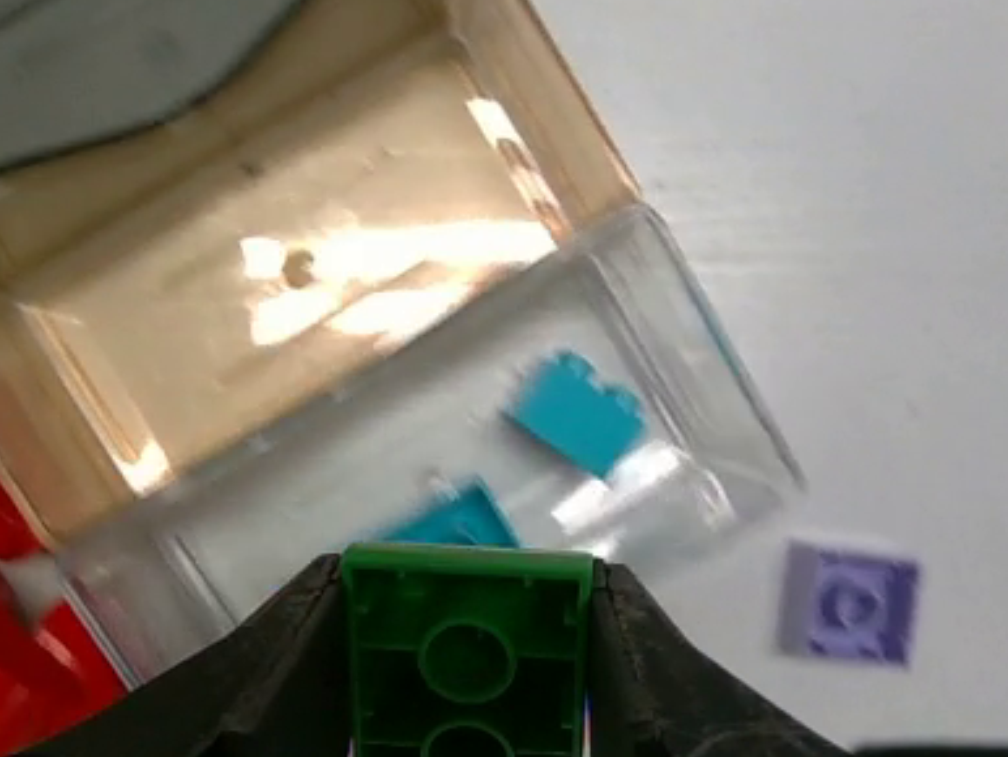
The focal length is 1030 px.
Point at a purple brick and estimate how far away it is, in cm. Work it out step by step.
Position in the image: (847, 604)
Endpoints: (785, 597), (914, 614)
Size in pixels = sqrt((914 - 785)^2 + (614 - 597)^2) = 130 px
Physical size ≈ 3.6 cm
Depth = focal length * physical size / size in pixels = 1030 * 3.6 / 130 = 28.5 cm
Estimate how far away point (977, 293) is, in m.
0.312
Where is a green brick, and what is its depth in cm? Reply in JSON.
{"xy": [468, 635], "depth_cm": 13.5}
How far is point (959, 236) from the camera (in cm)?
31.1
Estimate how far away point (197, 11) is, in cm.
29.3
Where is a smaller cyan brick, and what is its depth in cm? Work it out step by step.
Position in the image: (591, 421)
Endpoints: (528, 376), (630, 448)
Size in pixels = sqrt((630 - 528)^2 + (448 - 376)^2) = 125 px
Physical size ≈ 3.3 cm
Depth = focal length * physical size / size in pixels = 1030 * 3.3 / 125 = 27.2 cm
